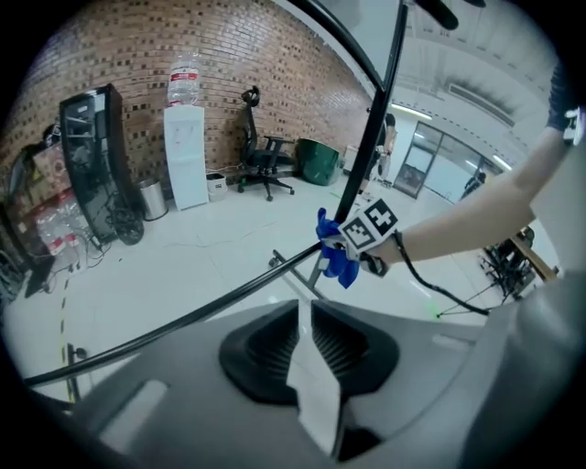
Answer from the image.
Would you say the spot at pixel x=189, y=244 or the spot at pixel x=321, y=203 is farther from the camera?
The spot at pixel x=321, y=203 lies farther out.

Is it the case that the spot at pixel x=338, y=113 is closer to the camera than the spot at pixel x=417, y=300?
Nope

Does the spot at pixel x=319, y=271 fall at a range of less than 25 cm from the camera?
Nope

